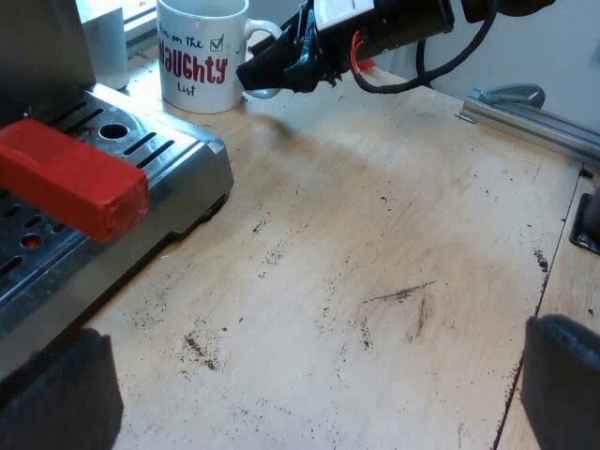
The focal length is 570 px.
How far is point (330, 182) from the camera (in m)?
0.500
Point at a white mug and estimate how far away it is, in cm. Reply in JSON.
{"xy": [200, 56], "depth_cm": 50.2}
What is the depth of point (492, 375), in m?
0.376
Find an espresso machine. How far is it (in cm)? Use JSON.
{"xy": [159, 164], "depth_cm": 38.6}
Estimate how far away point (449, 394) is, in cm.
36.1
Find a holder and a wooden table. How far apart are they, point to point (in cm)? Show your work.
Holder: pixel (75, 183), depth ≈ 16.7 cm
Wooden table: pixel (375, 244), depth ≈ 45.0 cm
Gap across the image ≈ 12.3 cm
Depth gap = 45.0 - 16.7 = 28.3 cm
Distance = √(gap across the image² + depth gap²) = √(12.3² + 28.3²) = 30.9 cm
